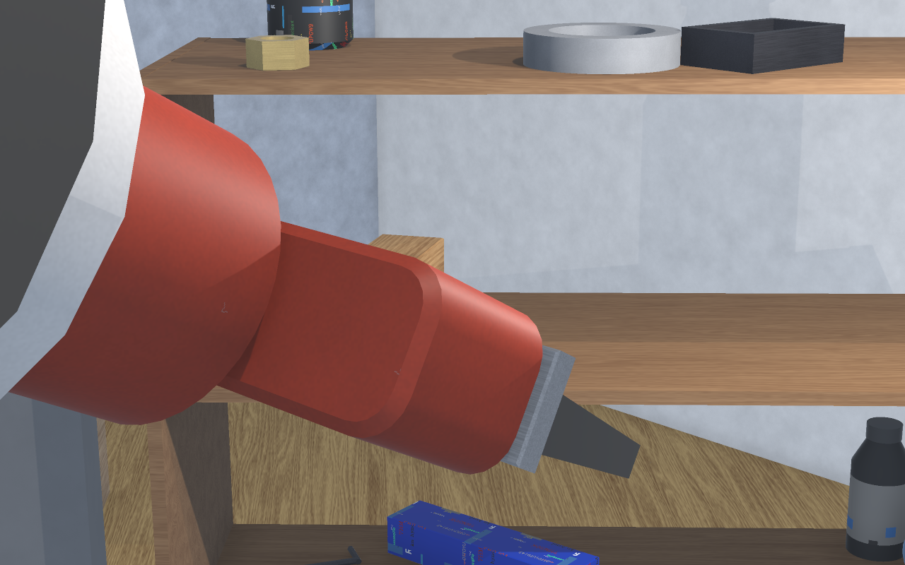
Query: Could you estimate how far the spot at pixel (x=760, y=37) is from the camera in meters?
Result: About 1.028 m
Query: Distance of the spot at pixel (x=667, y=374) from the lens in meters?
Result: About 1.102 m
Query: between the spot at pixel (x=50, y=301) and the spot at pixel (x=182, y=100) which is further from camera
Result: The spot at pixel (x=182, y=100)
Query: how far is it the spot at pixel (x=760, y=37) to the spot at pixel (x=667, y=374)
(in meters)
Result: About 0.250 m
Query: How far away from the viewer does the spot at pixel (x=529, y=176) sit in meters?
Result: About 3.673 m
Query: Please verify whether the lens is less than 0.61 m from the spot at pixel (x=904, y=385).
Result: No
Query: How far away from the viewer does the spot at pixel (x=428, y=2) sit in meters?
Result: About 3.821 m
